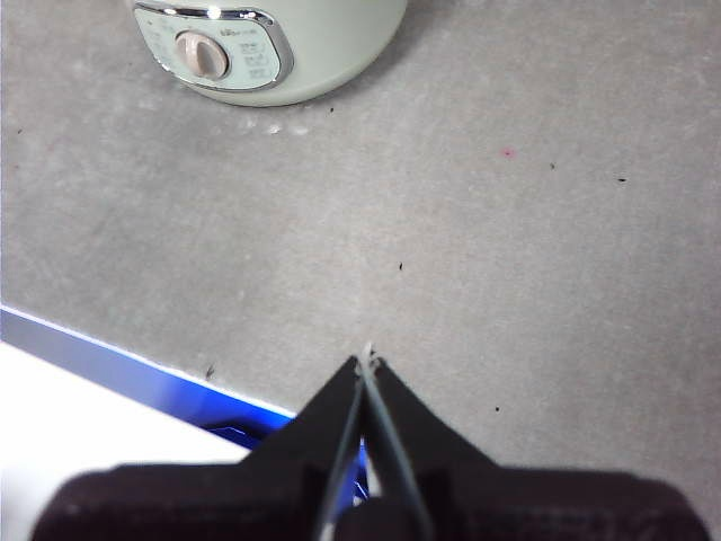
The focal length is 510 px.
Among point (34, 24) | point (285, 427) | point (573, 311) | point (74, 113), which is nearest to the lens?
point (285, 427)

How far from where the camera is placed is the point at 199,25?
0.358m

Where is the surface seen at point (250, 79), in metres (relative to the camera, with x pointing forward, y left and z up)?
(0.399, 0.093, 0.148)

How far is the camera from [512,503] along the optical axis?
5.4 centimetres

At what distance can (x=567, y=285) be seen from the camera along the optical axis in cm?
36.8

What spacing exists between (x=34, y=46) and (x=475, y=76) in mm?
443

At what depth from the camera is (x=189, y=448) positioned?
0.356 metres

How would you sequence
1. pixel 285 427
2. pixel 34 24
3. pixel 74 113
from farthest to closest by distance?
pixel 34 24
pixel 74 113
pixel 285 427

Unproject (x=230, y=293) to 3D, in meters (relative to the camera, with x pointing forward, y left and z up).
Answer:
(0.393, 0.108, -0.019)

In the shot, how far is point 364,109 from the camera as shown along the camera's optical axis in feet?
1.468

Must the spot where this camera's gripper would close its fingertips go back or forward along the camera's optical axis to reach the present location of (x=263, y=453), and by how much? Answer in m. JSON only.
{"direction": "back", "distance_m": 0.053}

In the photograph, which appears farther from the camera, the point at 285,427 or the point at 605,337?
the point at 605,337

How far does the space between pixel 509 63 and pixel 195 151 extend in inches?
11.32

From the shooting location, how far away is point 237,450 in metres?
0.353

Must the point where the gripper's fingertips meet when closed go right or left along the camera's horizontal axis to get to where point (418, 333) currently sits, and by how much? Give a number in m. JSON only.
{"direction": "right", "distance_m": 0.035}

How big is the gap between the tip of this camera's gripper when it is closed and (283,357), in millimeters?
248

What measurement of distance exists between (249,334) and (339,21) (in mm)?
243

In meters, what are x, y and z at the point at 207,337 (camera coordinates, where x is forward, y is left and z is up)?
(0.381, 0.121, -0.051)

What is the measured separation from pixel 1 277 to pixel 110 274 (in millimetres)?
94

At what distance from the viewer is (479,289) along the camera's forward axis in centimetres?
37.4

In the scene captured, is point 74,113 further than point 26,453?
Yes

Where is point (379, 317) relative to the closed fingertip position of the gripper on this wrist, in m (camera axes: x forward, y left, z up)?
(0.241, -0.007, -0.010)

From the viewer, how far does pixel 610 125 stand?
41.6 centimetres

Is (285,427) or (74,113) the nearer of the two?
(285,427)

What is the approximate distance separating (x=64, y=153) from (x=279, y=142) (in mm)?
197

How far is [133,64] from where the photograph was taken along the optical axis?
0.494 m

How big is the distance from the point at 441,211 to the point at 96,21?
41.3 centimetres
